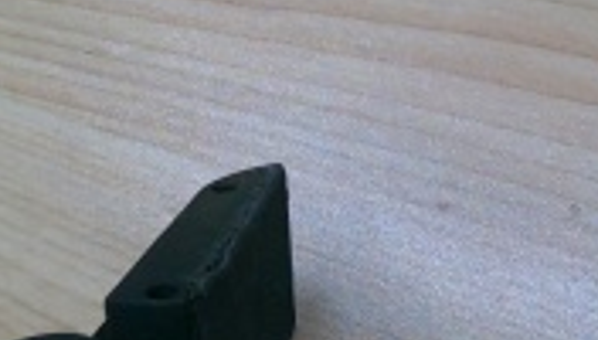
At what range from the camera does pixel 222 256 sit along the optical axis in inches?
2.76

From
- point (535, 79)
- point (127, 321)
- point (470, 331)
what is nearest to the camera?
point (127, 321)

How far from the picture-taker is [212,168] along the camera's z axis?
0.403ft

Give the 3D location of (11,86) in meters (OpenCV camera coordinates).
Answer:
(-0.048, -0.014, 0.138)

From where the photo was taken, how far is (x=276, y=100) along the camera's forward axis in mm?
128

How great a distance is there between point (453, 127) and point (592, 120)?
0.076 ft

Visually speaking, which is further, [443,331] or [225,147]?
[225,147]

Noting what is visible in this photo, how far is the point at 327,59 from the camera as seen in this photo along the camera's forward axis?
13.1cm

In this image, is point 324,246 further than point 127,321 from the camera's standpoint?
Yes

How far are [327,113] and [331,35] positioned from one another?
0.02m

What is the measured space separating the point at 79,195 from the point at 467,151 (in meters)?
0.06

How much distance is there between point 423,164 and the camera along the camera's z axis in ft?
0.38

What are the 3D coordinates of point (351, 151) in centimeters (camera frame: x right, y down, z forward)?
(0.9, -0.3, 12.0)

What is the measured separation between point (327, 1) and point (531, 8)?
0.04 meters

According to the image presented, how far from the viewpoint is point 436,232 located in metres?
0.11

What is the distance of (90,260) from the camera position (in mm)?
118

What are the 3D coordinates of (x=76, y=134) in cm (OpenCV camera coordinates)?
(-3.6, -0.6, 13.1)

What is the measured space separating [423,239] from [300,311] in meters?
0.02

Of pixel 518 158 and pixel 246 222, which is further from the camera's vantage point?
pixel 518 158

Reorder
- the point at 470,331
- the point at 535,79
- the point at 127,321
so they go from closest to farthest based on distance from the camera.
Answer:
1. the point at 127,321
2. the point at 470,331
3. the point at 535,79

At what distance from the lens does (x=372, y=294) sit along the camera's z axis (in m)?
0.11

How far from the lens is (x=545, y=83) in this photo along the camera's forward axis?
0.12m
